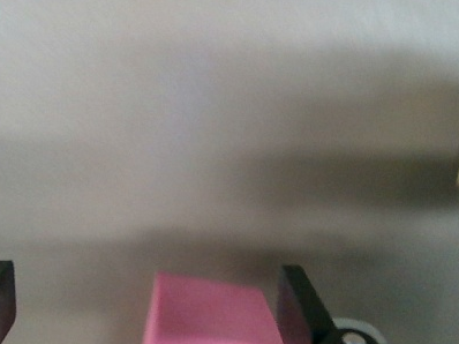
Measure the sideways offset of the pink block from the jaws. Answer in m. Format: JSON Count right as positive. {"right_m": 0.026}
The pink block — how far ahead of the fingertips along the approach axis (m)? Format: JSON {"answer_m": 0.025}
Wrist camera view: which way, up or down, to aim the gripper at the pink block? Format: JSON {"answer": "down"}
